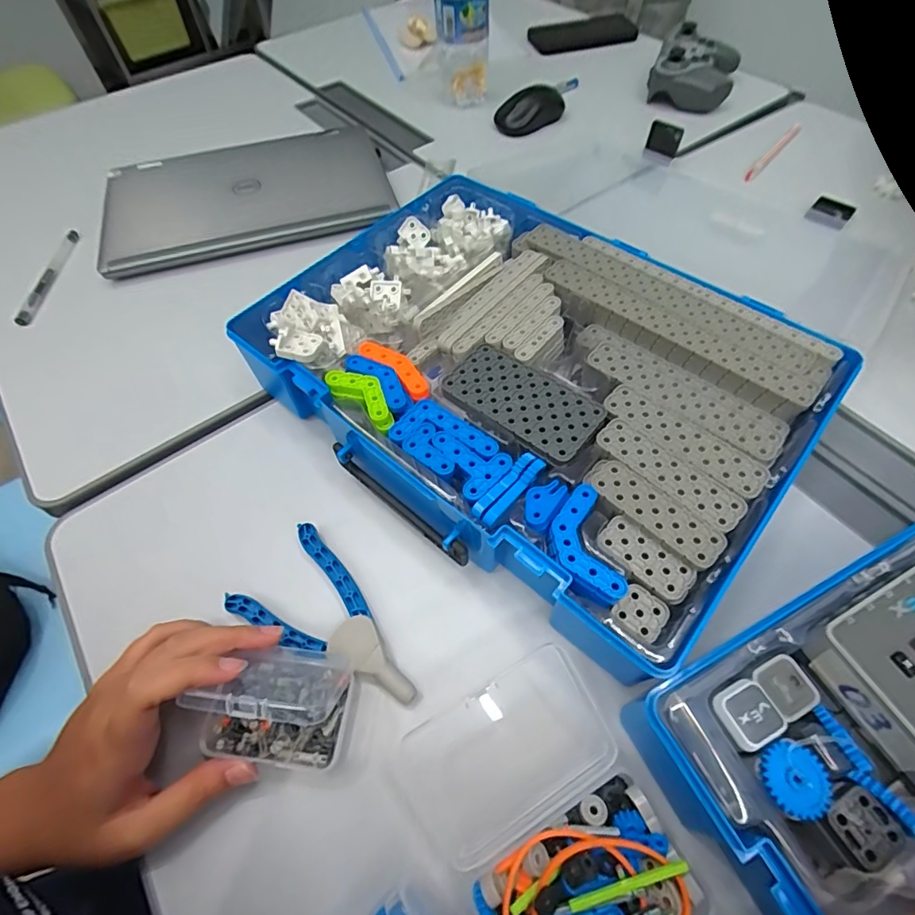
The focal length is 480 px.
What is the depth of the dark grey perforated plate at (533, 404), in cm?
31.0
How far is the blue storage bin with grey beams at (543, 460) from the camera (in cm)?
35.7
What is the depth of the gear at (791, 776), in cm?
19.9
